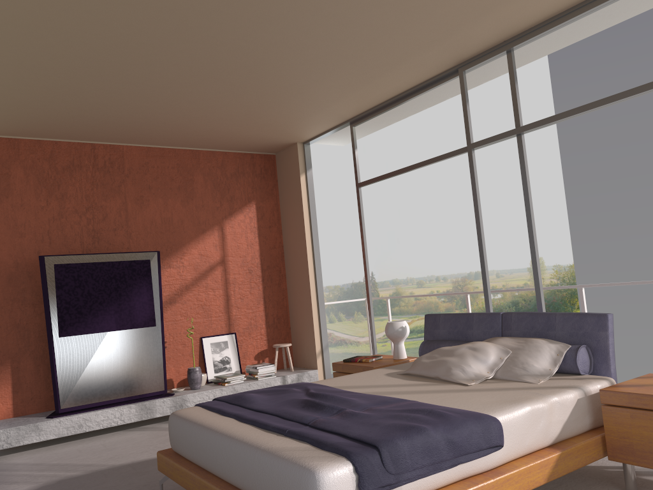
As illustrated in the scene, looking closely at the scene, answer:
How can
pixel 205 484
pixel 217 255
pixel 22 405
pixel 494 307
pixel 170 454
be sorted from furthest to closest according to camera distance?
pixel 494 307
pixel 217 255
pixel 22 405
pixel 170 454
pixel 205 484

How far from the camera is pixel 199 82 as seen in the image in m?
4.95

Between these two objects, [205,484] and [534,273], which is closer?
[205,484]

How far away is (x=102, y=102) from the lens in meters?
5.21

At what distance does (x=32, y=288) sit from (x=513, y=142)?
70.3 feet

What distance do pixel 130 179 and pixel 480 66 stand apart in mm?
4061

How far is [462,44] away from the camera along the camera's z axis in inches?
184

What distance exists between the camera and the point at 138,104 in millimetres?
5365

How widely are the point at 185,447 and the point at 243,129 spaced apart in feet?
13.2

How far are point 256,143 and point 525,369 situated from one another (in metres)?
4.60

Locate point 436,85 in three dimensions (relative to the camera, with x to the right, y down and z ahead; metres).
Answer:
(1.05, -1.52, 5.40)

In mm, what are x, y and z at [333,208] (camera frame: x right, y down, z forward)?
(315, -1546, 24261)

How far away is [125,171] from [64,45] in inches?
104

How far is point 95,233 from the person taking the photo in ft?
20.7

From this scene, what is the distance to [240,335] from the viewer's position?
7.13 meters

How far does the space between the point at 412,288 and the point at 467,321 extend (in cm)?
1932

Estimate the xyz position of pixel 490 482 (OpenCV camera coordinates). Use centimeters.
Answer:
(77, 111, 264)

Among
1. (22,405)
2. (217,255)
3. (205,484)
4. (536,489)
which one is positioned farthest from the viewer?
(217,255)

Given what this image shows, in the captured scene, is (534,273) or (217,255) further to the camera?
(217,255)

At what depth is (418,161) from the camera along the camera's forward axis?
24.0 m

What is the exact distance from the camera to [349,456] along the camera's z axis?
2329 mm

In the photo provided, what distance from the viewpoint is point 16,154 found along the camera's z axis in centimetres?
595

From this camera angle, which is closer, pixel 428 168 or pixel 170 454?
pixel 170 454
